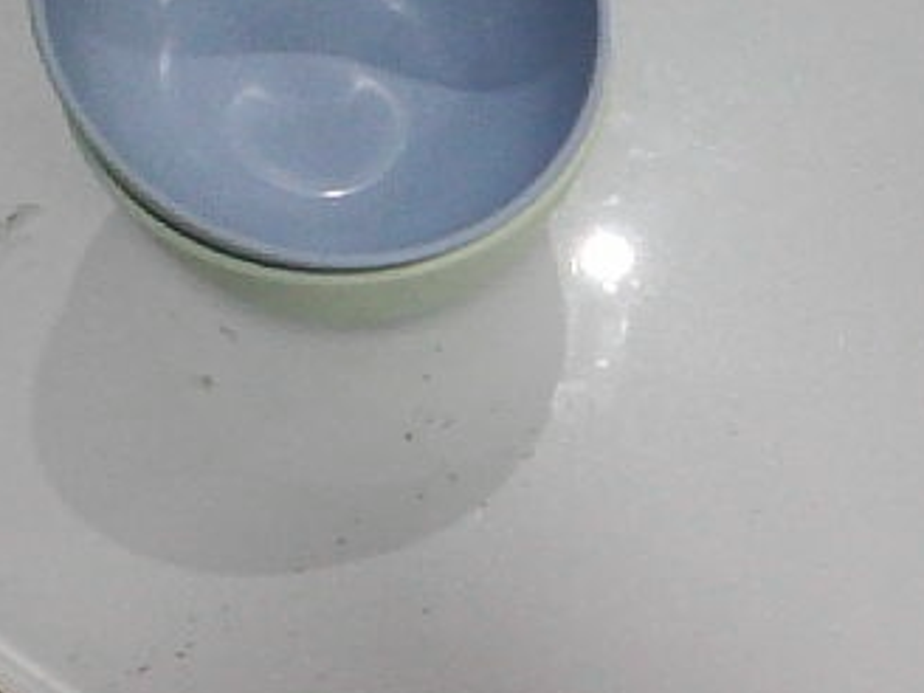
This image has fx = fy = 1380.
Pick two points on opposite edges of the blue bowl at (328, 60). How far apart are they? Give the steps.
Physical size ≈ 12.9 cm
Edges: (46, 63), (601, 63)
Size in pixels = 601 - 46 = 555 px
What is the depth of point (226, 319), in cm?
37.6
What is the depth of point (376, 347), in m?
0.375
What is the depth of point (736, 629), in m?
0.349
